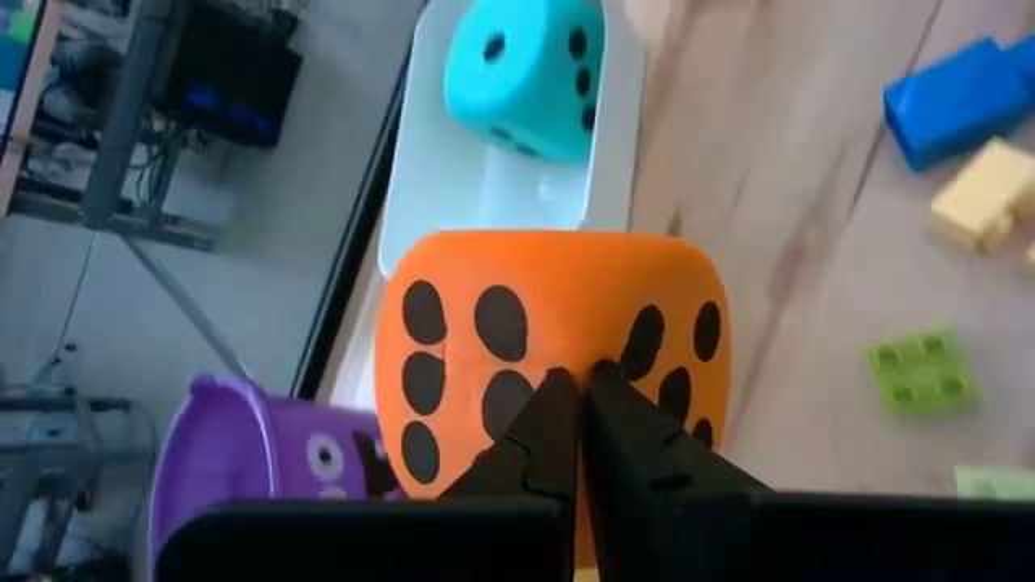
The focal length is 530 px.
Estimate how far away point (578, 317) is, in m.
0.10
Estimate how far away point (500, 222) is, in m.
0.38
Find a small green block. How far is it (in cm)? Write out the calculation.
Pixel: (917, 366)
Edges: (913, 335), (930, 414)
Size in the image = sqrt((930 - 913)^2 + (414 - 335)^2) = 81 px
Actual size: about 3.1 cm
Depth = focal length * actual size / size in the image = 530 * 3.1 / 81 = 20.3 cm
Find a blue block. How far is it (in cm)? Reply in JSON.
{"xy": [958, 104], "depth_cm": 20.6}
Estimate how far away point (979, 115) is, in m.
0.20
